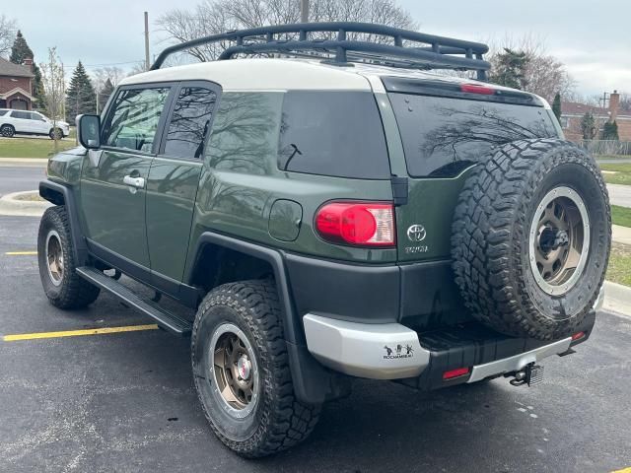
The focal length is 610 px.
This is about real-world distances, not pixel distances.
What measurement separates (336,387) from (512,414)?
59.1 inches

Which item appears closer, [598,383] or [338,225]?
[338,225]

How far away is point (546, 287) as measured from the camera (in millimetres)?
2824

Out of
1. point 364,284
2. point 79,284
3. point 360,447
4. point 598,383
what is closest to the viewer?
point 364,284

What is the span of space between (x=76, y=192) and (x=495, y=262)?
3588mm

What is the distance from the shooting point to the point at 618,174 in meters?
27.2

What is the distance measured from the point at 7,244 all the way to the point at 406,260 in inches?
277

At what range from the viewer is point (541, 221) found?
2.84m

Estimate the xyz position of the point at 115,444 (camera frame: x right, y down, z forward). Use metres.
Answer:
(-1.05, 1.10, 3.18)

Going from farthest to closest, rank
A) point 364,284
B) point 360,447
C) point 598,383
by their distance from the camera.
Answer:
1. point 598,383
2. point 360,447
3. point 364,284

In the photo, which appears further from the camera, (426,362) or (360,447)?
(360,447)

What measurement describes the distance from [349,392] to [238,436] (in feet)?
2.11

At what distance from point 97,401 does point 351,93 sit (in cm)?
241

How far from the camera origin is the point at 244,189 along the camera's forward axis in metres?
3.06

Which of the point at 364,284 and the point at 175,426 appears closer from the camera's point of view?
the point at 364,284

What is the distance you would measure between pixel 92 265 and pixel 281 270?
110 inches

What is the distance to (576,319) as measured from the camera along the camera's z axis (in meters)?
2.92

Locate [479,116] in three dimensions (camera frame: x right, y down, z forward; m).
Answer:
(0.85, -0.62, 3.13)

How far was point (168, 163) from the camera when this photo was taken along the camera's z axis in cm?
370

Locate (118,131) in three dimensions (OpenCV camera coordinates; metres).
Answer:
(-1.47, -0.79, 4.53)

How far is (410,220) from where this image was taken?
8.83 ft

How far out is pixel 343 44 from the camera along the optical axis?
315 cm

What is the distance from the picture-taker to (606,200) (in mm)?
3061
